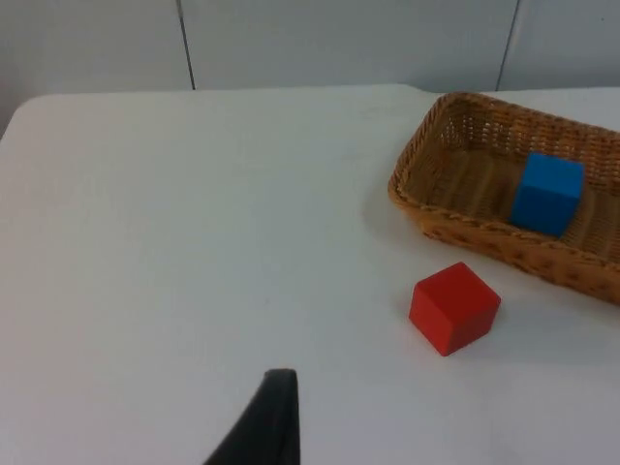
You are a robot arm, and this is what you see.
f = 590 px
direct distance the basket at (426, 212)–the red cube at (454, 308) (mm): 101
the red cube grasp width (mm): 66
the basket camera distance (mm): 526
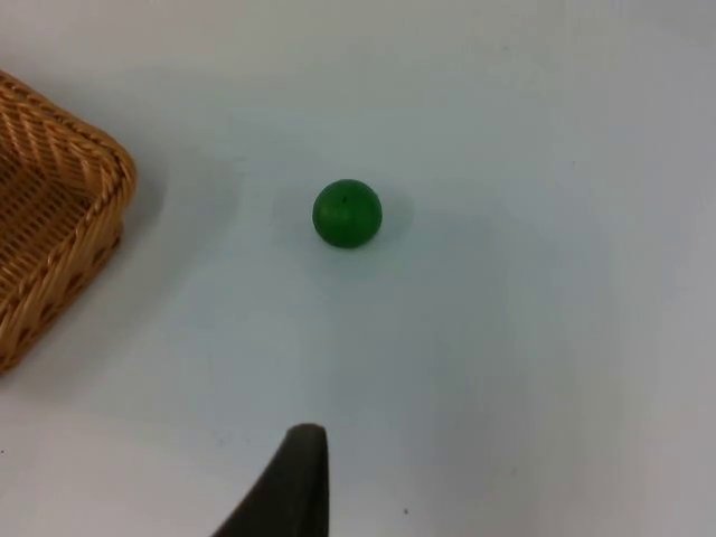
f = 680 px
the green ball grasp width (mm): 44
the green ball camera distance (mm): 421
